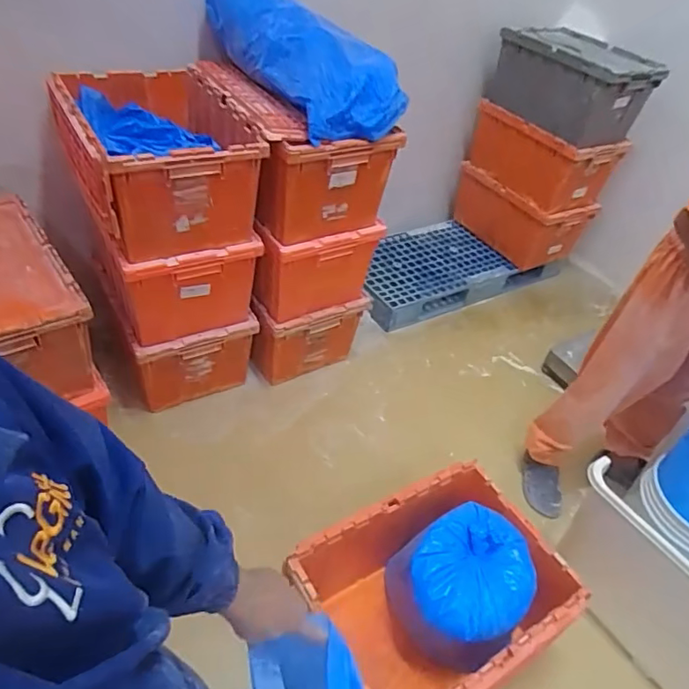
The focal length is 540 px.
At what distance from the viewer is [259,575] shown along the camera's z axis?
0.639m

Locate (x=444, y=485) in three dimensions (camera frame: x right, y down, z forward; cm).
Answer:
(28.0, 39.6, 150.3)

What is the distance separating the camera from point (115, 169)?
1268mm

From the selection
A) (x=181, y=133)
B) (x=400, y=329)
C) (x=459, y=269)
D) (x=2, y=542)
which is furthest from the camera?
(x=459, y=269)

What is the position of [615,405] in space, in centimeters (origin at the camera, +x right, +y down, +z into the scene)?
(84.2, 19.0, 166.9)

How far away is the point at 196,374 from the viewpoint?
1911 millimetres

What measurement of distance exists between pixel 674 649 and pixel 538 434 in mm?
705

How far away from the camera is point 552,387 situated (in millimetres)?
2316

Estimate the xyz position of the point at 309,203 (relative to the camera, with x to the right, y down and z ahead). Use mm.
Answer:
(-109, -442, 1680)

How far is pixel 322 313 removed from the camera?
1.988 meters

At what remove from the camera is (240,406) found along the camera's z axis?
6.791 ft

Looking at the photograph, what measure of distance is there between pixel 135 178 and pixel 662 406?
174.6 centimetres

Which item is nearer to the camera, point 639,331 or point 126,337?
point 639,331

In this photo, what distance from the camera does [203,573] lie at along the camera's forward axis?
51.4 cm

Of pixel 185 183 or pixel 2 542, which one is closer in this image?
pixel 2 542

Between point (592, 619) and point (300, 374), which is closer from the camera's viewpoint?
point (592, 619)

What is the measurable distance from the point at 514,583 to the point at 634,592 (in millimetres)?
478

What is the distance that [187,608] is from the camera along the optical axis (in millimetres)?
533

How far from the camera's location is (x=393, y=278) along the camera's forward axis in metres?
2.626

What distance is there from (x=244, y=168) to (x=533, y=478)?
4.653 feet

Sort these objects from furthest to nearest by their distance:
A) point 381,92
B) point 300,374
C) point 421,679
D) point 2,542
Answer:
point 300,374 > point 381,92 > point 421,679 > point 2,542

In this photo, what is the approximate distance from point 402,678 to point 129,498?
122.9 cm

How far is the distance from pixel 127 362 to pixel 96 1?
102.4cm
